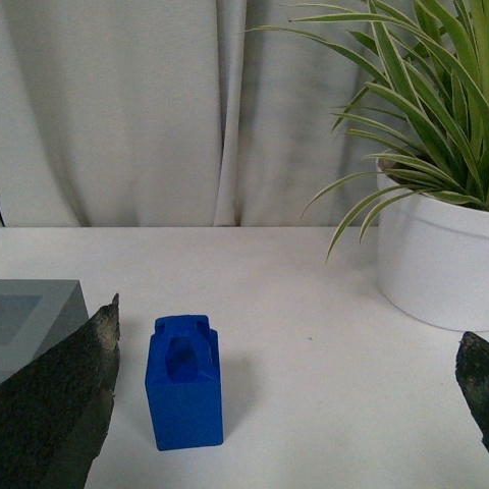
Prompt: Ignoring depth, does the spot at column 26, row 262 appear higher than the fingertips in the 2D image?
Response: Yes.

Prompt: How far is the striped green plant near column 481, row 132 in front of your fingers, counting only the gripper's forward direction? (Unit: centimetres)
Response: Around 27.4cm to go.

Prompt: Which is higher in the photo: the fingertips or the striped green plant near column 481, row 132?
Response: The striped green plant near column 481, row 132 is higher in the photo.

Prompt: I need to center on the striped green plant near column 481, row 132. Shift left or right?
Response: Right.

